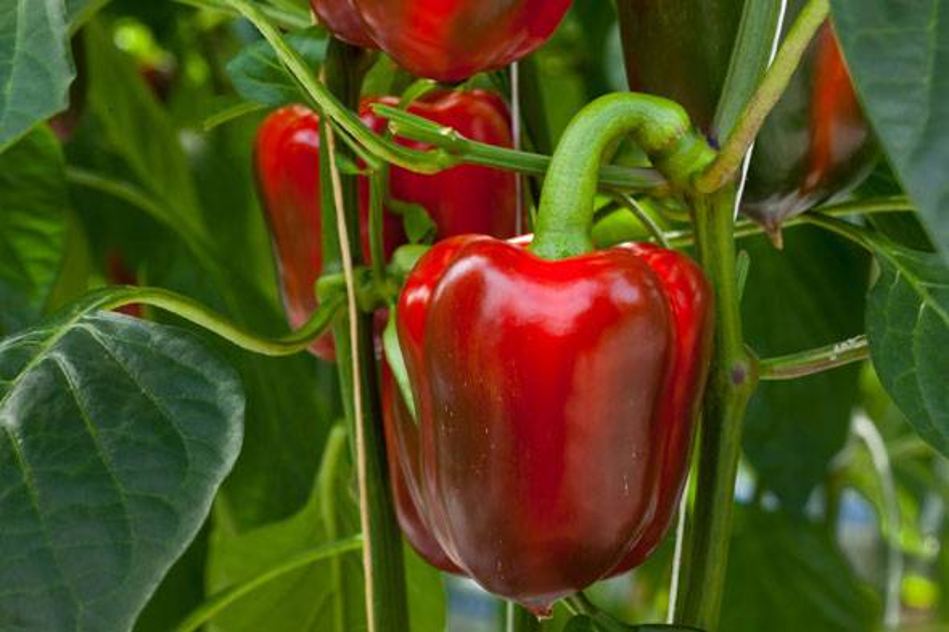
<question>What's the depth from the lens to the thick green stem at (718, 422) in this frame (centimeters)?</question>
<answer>71cm.</answer>
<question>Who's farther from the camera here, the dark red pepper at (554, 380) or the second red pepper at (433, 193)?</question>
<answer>The second red pepper.</answer>
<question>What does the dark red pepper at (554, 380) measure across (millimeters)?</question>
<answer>78mm.</answer>
